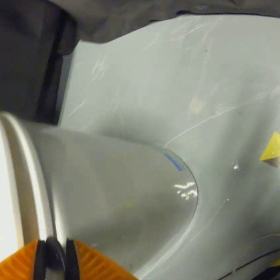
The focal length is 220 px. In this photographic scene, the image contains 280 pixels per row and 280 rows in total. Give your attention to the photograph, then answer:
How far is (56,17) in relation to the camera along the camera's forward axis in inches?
30.23

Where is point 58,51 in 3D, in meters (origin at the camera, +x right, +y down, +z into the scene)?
(-0.338, -0.474, 0.863)

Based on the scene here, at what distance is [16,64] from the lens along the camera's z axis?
681 mm

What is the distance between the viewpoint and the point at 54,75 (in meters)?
0.907

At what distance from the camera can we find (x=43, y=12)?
69.6cm

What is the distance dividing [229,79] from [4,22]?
2.490 feet

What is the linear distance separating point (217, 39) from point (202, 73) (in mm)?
104

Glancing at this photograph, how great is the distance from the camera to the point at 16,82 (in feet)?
2.332

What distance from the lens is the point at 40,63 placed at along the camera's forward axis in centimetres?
77.4

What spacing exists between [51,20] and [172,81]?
2.160ft

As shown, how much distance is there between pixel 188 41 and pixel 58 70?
68.2 centimetres

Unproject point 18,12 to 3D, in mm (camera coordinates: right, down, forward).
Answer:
(-405, -594, 599)

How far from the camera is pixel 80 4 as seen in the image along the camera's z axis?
62.0 centimetres

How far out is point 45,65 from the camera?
80.4cm
